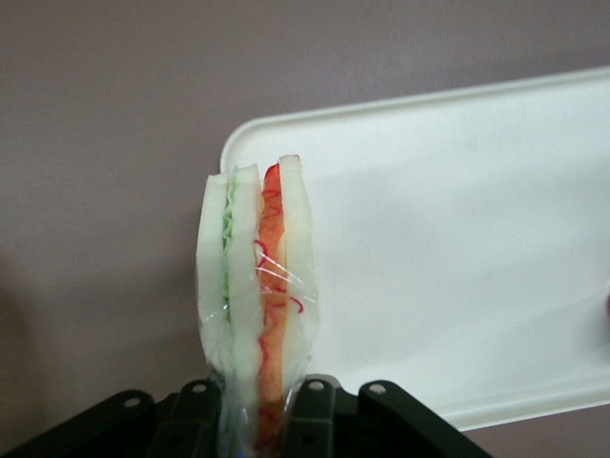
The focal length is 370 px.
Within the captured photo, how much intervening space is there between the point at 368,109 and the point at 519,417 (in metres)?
0.288

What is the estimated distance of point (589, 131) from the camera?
289mm

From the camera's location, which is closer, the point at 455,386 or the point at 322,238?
the point at 322,238

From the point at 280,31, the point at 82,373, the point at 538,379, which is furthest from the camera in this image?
the point at 538,379

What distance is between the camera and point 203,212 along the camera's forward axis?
173mm

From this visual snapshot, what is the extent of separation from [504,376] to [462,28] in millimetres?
281

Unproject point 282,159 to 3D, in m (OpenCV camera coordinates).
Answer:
(-0.013, -0.039, 0.194)

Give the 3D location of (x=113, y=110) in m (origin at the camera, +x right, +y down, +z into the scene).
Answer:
(-0.141, -0.090, 0.267)

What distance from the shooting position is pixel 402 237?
29.0 centimetres

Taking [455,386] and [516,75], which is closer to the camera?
[516,75]

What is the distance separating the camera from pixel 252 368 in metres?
0.130

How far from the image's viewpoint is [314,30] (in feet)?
0.883

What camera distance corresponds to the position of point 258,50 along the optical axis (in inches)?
10.56

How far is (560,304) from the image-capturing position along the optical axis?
1.001 ft

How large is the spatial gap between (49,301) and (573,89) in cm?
43.6

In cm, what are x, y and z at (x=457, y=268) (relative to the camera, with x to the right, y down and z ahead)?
(12.1, 2.8, 29.6)

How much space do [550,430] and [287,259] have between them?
0.320 m

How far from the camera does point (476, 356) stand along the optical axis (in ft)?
1.002

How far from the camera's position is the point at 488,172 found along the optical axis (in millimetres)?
288

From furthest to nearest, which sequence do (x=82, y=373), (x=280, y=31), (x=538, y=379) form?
(x=538, y=379), (x=82, y=373), (x=280, y=31)

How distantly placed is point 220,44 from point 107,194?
0.138 metres

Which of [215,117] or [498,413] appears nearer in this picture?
[215,117]

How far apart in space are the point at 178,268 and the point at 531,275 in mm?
282
